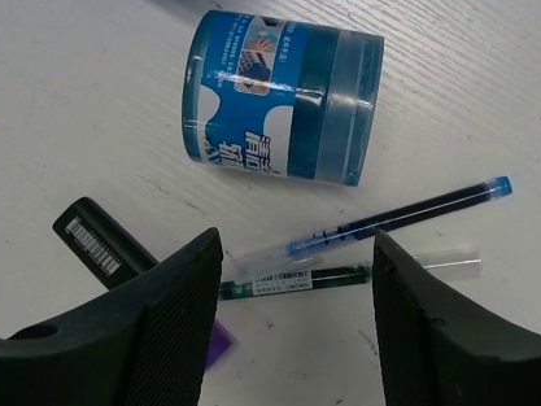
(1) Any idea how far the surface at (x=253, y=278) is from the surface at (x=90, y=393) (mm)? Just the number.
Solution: 197
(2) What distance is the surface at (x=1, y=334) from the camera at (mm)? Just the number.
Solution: 286
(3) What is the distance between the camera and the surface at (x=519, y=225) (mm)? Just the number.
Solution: 240
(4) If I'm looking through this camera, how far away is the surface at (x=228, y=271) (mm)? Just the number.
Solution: 263
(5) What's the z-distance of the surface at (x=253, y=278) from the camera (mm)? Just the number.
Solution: 262
